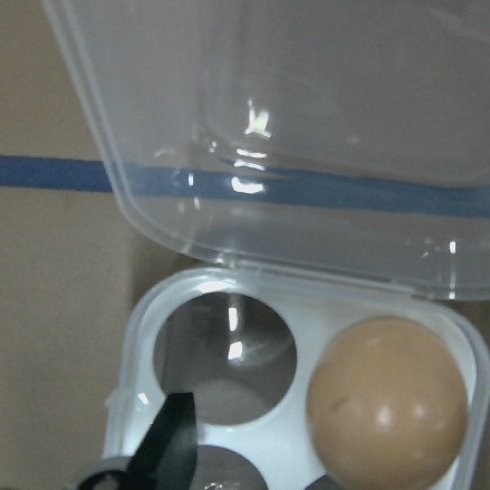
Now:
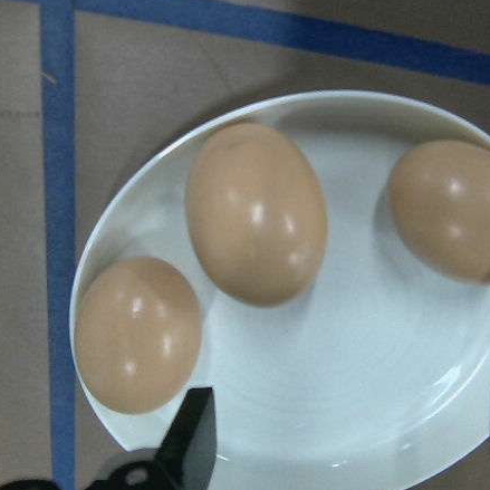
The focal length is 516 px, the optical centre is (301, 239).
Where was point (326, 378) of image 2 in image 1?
out of view
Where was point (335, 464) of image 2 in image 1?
out of view
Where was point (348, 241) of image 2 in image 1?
out of view
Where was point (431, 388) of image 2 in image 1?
out of view
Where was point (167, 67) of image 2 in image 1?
out of view
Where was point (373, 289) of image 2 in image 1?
out of view
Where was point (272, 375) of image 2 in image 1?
out of view
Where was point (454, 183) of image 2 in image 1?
out of view
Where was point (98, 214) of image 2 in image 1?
out of view
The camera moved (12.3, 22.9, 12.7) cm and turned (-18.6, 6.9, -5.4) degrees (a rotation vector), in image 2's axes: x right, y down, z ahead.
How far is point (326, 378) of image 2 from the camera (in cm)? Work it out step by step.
Match in image 1: out of view, so can't triangulate
Depth by eye ≈ 22.1 cm
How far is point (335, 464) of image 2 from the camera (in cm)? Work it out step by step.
Match in image 1: out of view, so can't triangulate
Depth by eye ≈ 24.0 cm
